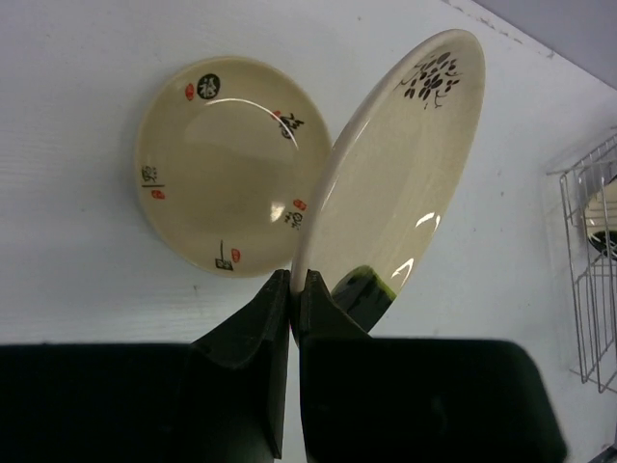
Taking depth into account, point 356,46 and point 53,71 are 0.231 m apart.
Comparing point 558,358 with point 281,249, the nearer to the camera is point 281,249.
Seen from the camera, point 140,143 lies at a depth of 0.227 m.
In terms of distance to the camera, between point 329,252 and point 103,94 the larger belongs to point 103,94.
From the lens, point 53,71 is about 0.213 m away.
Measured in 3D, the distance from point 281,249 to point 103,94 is 0.156 m.
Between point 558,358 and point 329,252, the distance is 0.630 m.
